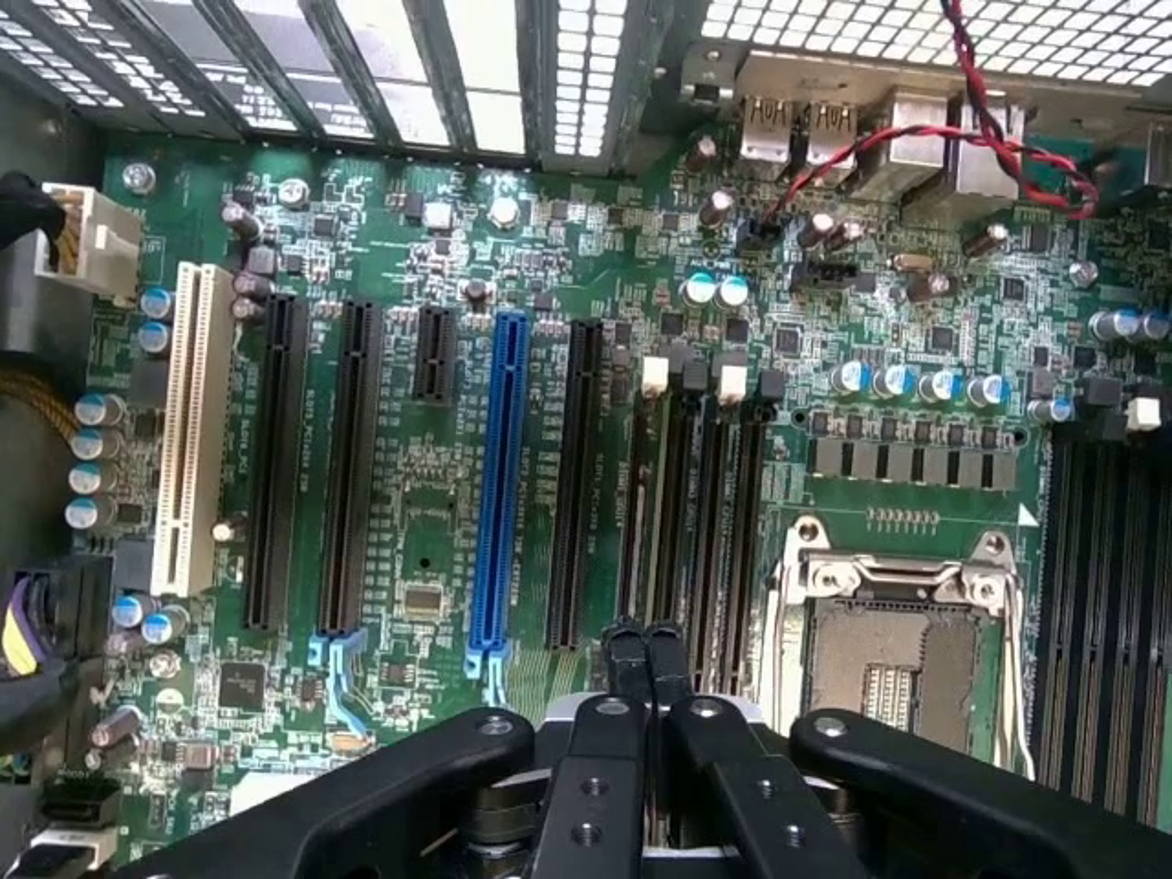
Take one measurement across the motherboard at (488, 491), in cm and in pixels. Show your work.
Actual span ~ 27.3 cm
Edge pixels: (81, 497), (1046, 483)
Span in pixels = sqrt((1046 - 81)**2 + (497 - 483)**2) = 965 px
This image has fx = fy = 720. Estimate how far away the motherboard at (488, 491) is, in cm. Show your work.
Distance = focal length * actual span / span in pixels = 720 * 27.3 / 965 = 20.4 cm
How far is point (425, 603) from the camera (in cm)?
20.3
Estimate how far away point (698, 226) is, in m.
0.207
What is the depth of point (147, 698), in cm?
19.8
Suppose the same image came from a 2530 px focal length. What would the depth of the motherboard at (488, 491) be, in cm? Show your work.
Distance = focal length * actual span / span in pixels = 2530 * 27.3 / 965 = 71.6 cm
